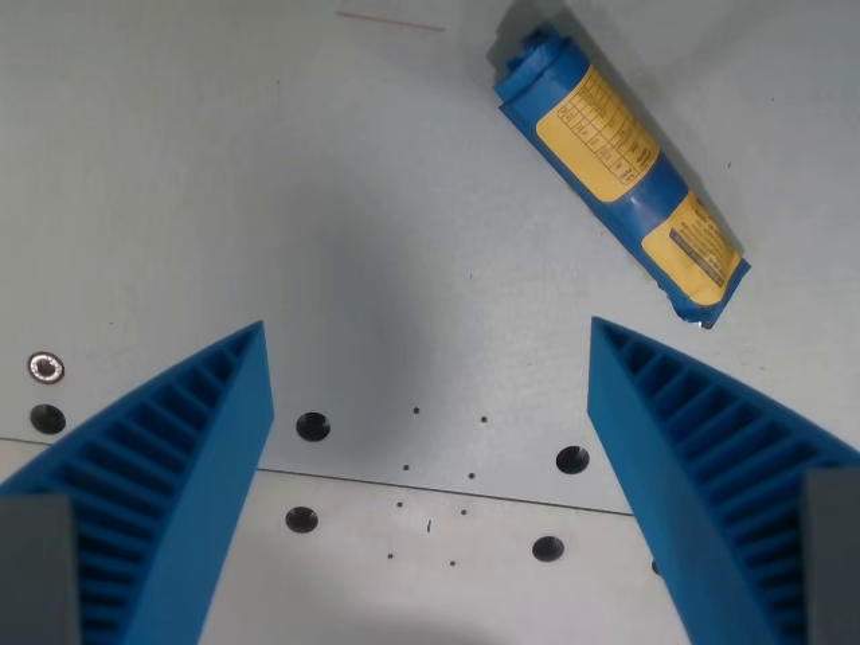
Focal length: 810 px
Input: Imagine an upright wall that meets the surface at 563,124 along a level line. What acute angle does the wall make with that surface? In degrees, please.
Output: 72
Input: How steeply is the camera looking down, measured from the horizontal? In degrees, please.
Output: 66
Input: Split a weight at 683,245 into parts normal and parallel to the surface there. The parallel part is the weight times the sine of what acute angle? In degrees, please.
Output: 5
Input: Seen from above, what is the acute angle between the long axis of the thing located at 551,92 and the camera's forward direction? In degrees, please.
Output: 43
